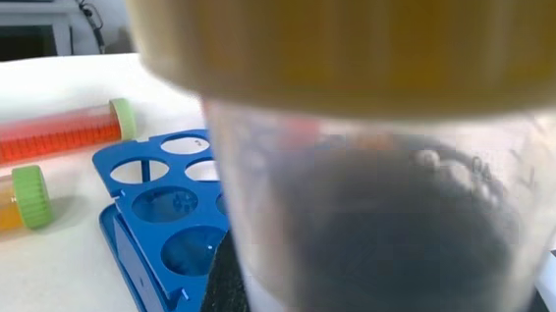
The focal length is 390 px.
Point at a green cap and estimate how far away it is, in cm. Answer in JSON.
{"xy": [29, 183], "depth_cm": 21.4}
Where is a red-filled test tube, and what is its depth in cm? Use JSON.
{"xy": [73, 130], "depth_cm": 29.4}
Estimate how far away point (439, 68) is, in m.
0.106
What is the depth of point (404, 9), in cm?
8.8
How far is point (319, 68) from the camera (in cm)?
10.7
